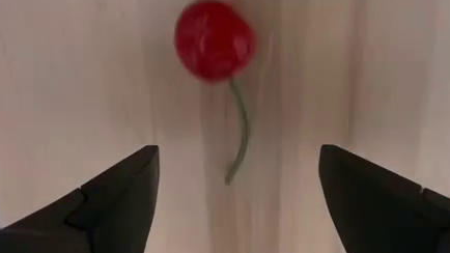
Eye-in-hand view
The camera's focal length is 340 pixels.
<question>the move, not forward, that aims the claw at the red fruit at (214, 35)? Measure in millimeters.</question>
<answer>left: 11, up: 39</answer>
